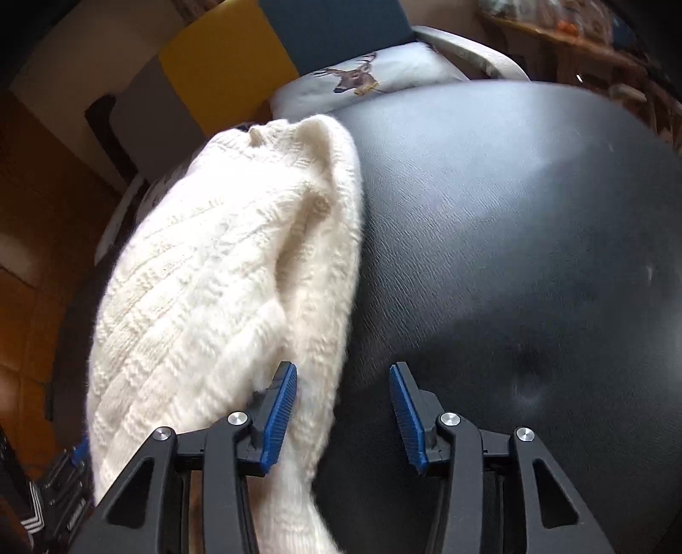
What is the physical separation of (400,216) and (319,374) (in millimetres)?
118

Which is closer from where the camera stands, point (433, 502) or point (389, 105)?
point (433, 502)

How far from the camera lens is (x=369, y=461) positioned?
118 millimetres

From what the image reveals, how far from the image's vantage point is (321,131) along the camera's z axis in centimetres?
19.7

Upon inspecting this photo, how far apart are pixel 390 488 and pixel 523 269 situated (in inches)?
5.57

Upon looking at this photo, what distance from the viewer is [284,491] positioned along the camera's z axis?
8.9cm

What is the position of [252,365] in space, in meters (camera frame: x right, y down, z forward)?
(-0.035, 0.027, 0.100)

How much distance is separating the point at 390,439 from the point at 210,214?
170 mm

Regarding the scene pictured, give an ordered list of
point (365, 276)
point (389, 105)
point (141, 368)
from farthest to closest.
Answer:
point (389, 105), point (365, 276), point (141, 368)

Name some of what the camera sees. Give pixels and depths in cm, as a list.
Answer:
- leather [526, 385]: 10.4 cm
- sweater [212, 277]: 11.8 cm

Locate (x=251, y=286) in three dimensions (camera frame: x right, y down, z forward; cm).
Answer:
(-4.2, -0.6, 11.9)

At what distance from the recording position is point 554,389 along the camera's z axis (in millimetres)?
97

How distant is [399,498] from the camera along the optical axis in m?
0.103

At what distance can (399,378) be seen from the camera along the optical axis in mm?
104

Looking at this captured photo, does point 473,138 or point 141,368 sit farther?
point 473,138

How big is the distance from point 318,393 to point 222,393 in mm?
48

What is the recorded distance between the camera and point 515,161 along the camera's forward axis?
0.158 m

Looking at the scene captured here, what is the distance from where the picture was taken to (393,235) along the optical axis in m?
0.169
